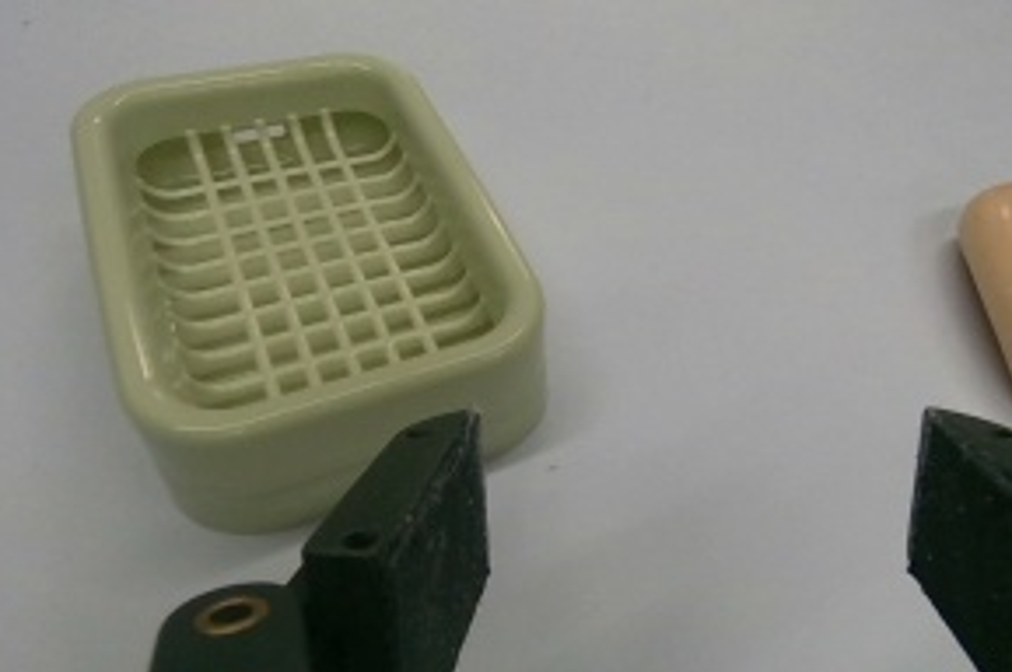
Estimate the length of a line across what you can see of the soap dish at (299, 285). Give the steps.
Physical span ≈ 8.3 cm
Opposite edges: (105, 328), (512, 241)
Span in pixels = √((512 − 105)² + (328 − 241)²) = 416 px
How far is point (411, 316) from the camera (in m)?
0.177
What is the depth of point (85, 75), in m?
0.243
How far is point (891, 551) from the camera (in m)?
0.175
